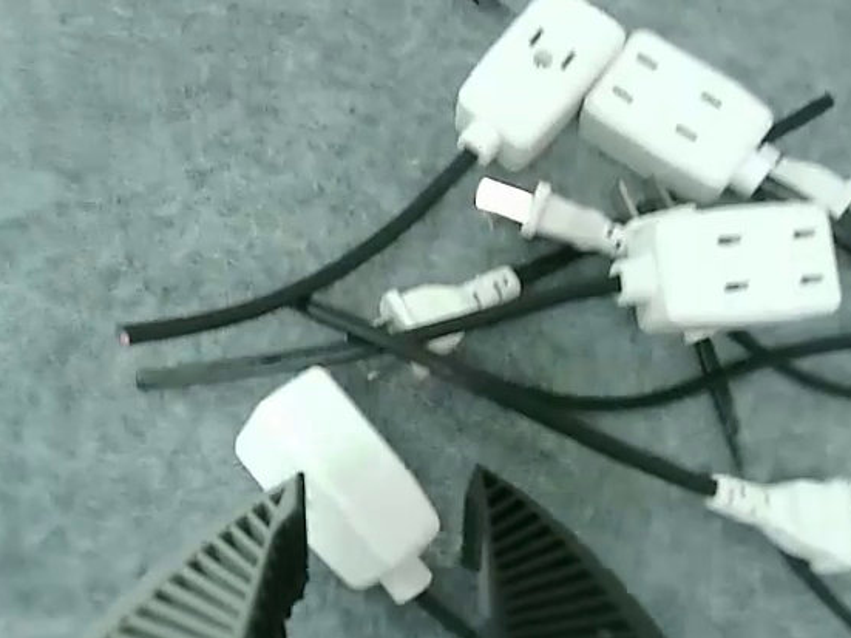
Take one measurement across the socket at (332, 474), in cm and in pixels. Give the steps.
Actual span ≈ 5.9 cm
Opposite edges: (268, 396), (425, 589)
Span in the image = √((425 − 268)² + (589 − 396)²) = 249 px
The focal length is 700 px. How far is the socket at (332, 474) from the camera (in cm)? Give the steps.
Depth = focal length × actual span / span in the image = 700 × 5.9 / 249 = 16.6 cm
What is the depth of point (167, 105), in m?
0.22
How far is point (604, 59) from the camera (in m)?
0.21
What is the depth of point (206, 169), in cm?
21.2
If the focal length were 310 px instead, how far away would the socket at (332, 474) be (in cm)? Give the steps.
Depth = focal length × actual span / span in the image = 310 × 5.9 / 249 = 7.3 cm
